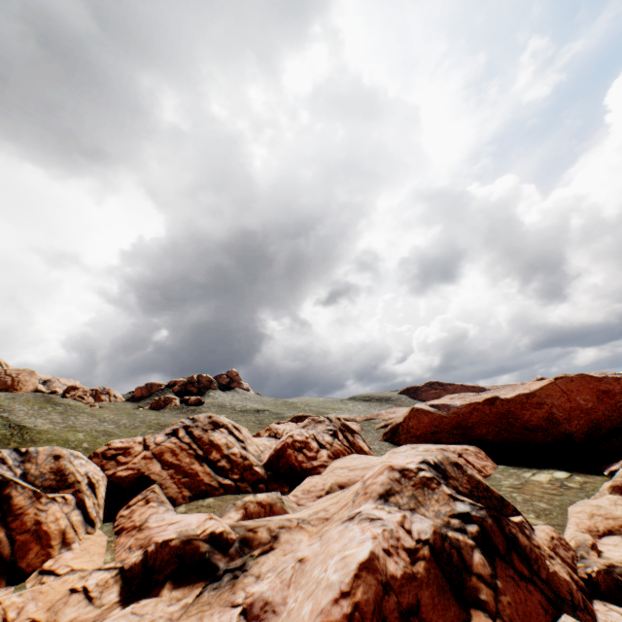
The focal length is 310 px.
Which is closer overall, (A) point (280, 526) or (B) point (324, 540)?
(B) point (324, 540)

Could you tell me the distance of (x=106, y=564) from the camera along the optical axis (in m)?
17.7

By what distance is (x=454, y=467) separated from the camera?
1816 centimetres

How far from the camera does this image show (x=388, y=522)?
12.9 meters

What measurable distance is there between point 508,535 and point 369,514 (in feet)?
19.7

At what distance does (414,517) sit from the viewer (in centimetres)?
1377

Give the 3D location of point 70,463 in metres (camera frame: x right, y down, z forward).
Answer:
(-18.45, 11.67, 23.86)

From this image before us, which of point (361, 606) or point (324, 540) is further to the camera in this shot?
point (324, 540)

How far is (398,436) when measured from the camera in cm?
4803

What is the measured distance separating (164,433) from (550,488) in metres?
38.4

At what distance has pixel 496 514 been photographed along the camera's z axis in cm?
1391

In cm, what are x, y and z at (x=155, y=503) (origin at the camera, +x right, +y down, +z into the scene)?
(-1208, 1495, 2409)

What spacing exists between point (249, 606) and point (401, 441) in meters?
38.6

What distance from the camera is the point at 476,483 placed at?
17.7m

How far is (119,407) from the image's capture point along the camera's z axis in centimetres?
6869

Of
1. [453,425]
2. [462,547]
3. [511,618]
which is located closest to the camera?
[511,618]

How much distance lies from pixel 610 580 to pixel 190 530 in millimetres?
21143

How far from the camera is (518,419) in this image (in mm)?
42812

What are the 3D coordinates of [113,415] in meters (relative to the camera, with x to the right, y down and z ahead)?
(-39.98, 21.12, 62.88)

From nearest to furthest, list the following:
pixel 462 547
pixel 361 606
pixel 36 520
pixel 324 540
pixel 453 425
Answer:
1. pixel 361 606
2. pixel 462 547
3. pixel 324 540
4. pixel 36 520
5. pixel 453 425

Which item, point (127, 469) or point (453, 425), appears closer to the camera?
point (127, 469)

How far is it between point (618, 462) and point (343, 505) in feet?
112

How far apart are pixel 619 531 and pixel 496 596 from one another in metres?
14.3
